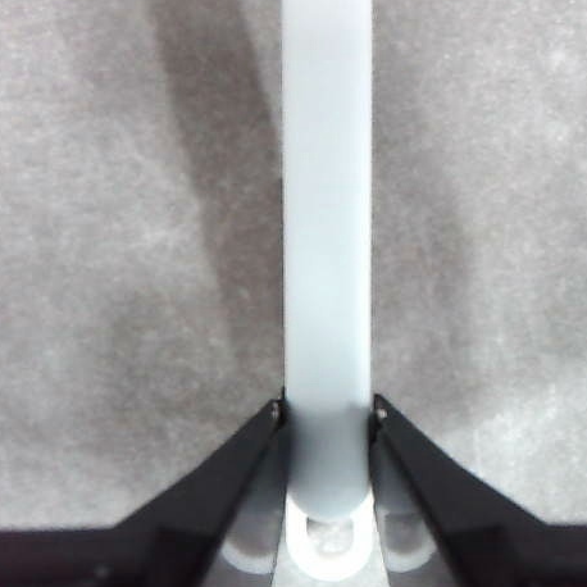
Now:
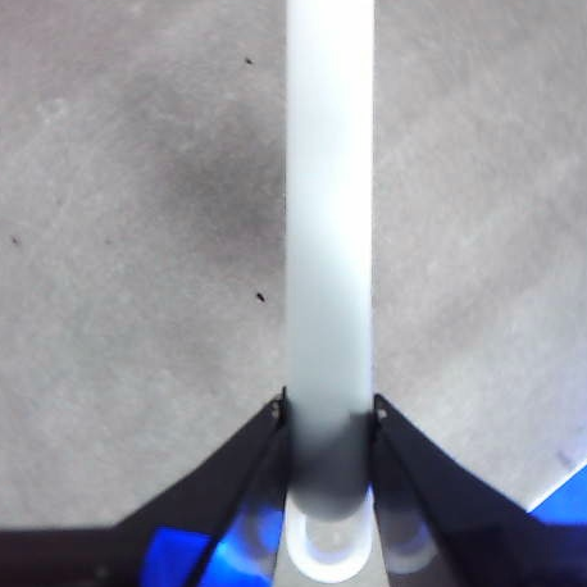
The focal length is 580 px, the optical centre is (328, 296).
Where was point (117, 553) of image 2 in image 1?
on the gripper
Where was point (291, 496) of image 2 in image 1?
moved
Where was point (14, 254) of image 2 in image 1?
out of view
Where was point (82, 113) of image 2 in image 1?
[1, 85]
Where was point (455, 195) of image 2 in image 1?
[546, 492]
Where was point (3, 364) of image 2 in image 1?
out of view
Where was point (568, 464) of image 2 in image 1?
out of view
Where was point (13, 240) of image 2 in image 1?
out of view
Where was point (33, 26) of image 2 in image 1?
out of view
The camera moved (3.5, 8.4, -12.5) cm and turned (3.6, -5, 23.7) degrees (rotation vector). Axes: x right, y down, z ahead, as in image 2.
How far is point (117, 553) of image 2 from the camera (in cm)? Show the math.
In image 1: it moves with the camera, so can't triangulate
Estimated depth ≈ 5.5 cm
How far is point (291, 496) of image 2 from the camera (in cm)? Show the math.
In image 1: it moved, so can't triangulate
Estimated depth ≈ 12.0 cm
